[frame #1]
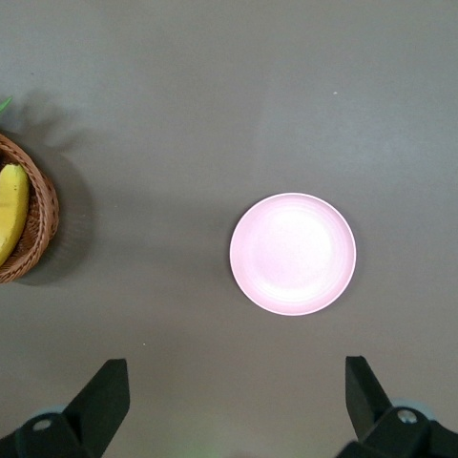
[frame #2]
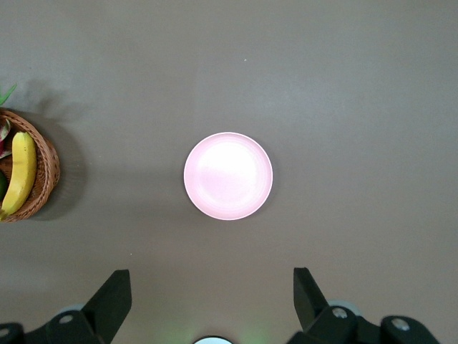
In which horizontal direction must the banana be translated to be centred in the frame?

right

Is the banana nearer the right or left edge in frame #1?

left

